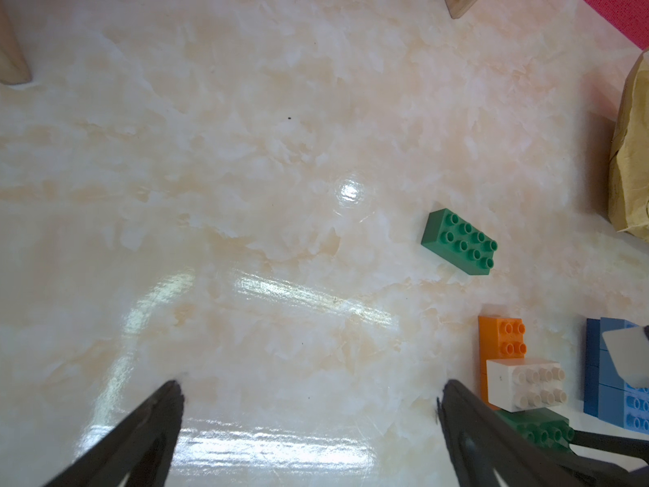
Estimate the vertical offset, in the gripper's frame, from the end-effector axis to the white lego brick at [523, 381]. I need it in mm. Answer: It's 107 mm down in the gripper's frame.
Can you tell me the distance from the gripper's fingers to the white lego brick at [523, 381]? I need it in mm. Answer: That's about 217 mm.
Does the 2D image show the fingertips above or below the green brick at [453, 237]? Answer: In the 2D image, the fingertips are below the green brick at [453, 237].
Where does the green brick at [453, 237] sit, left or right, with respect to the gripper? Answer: Going by the photo, right.
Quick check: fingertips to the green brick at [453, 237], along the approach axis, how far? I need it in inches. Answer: 6 in in the pointing direction.
